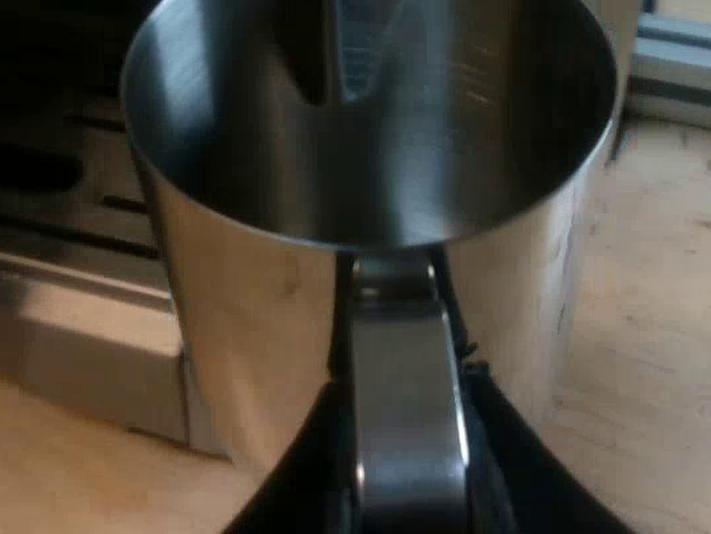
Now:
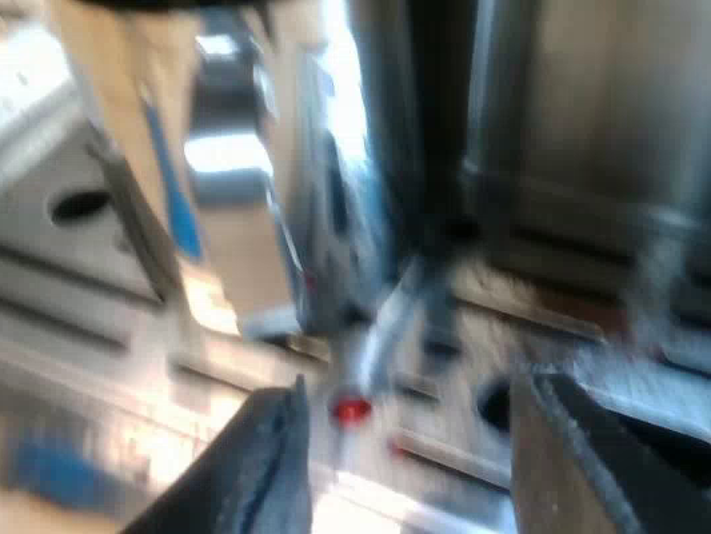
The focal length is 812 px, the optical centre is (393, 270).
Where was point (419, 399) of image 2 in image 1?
out of view
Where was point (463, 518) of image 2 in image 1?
out of view
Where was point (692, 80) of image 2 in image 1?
out of view
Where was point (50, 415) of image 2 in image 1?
out of view
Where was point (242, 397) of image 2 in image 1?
out of view
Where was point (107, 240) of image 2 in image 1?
out of view
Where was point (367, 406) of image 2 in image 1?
out of view
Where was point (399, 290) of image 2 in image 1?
out of view
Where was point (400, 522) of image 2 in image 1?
out of view
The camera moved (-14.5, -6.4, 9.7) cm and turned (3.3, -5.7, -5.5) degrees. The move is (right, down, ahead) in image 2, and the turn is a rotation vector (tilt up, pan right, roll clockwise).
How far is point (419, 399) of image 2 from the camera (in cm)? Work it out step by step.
Match in image 1: out of view, so can't triangulate
Depth ≈ 19.6 cm
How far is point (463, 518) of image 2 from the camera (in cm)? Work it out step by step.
Match in image 1: out of view, so can't triangulate
Depth ≈ 17.5 cm
